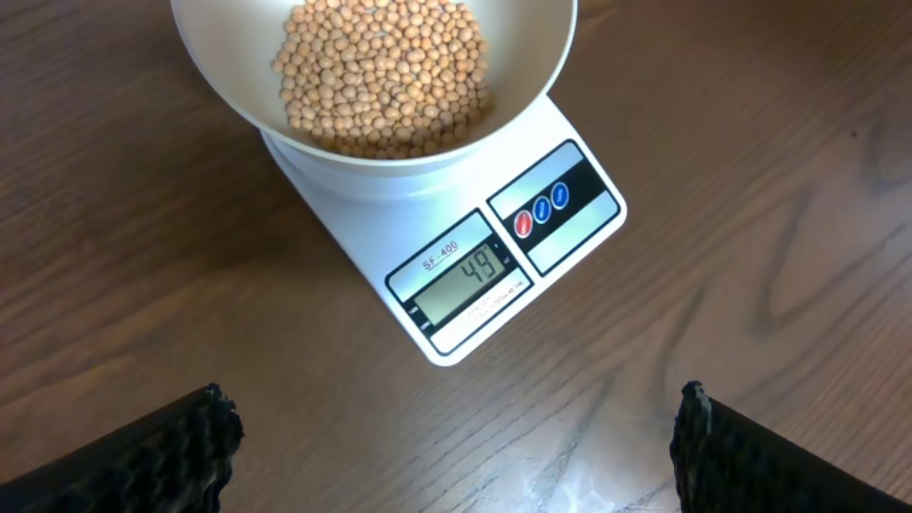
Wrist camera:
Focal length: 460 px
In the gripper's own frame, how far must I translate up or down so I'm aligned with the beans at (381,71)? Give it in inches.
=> For the arm to point straight at the beans at (381,71), its up/down shift in the tool frame is 2.1 in up.
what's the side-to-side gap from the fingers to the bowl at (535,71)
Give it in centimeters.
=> Maybe 3.5 cm to the right.
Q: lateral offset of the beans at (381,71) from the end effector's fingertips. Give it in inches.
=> It's 1.6 in to the left.
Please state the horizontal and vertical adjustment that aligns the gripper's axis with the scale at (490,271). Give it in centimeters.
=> Move the gripper 1.8 cm to the right and 5.1 cm down.
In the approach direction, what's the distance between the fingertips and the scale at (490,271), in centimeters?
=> It's 16.2 cm.
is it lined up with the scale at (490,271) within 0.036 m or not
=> No.
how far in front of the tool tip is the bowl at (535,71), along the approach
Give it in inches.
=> 6.3 in along the approach axis.
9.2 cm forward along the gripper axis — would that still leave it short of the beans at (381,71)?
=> Yes.
